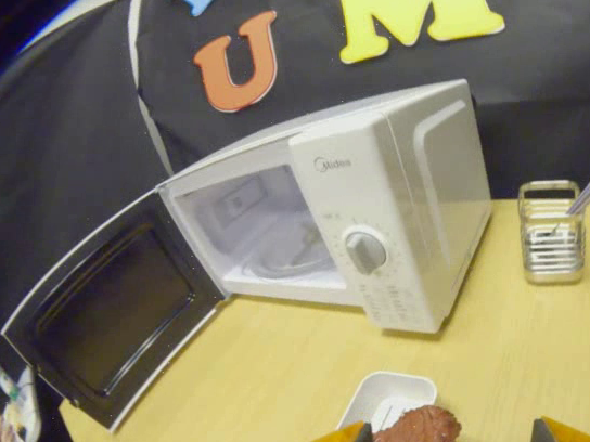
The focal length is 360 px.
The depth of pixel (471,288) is 37.5 centimeters.
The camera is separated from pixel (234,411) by 36.9 centimeters.
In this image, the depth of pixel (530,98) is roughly 48.5 centimeters.
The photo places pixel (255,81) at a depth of 82.5 centimeters.
